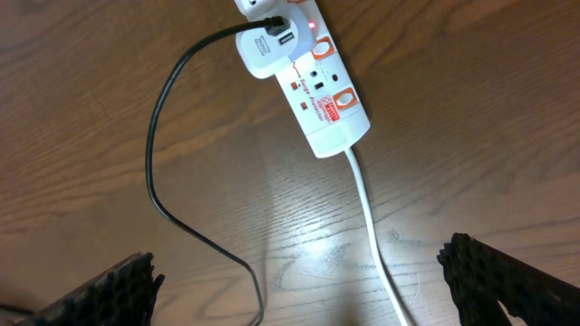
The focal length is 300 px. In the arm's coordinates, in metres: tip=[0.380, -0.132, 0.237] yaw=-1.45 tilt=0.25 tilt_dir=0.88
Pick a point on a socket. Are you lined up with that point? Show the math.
Socket: at (318, 86)
Spot straight below the gripper: (326, 144)
Offset right in the picture ≈ -0.009 m
Offset up in the picture ≈ 0.060 m
Picture right, in the arm's axes = (cos(yaw), sin(yaw)) = (cos(-1.45), sin(-1.45)) = (0.121, -0.993)
Picture up, in the arm's axes = (-sin(yaw), cos(yaw)) = (0.993, 0.121)
Move = offset right × picture right + offset up × picture up = -0.009 × (0.121, -0.993) + 0.060 × (0.993, 0.121) = (0.058, 0.016) m
New position = tip + move = (0.380, -0.132) + (0.058, 0.016) = (0.438, -0.116) m
Distance to move = √(0.058² + 0.016²) = 0.060 m
Lined up (within 0.02 m)? 0.060 ≥ 0.02, so no
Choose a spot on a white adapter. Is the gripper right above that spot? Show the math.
White adapter: at (265, 48)
Spot straight below the gripper: (326, 144)
Offset right in the picture ≈ -0.053 m
Offset up in the picture ≈ 0.091 m
Picture right, in the arm's axes = (cos(yaw), sin(yaw)) = (cos(-1.45), sin(-1.45)) = (0.121, -0.993)
Picture up, in the arm's axes = (-sin(yaw), cos(yaw)) = (0.993, 0.121)
Move = offset right × picture right + offset up × picture up = -0.053 × (0.121, -0.993) + 0.091 × (0.993, 0.121) = (0.084, 0.064) m
New position = tip + move = (0.380, -0.132) + (0.084, 0.064) = (0.464, -0.068) m
Distance to move = √(0.084² + 0.064²) = 0.106 m
Lined up (within 0.02 m)? 0.106 ≥ 0.02, so no
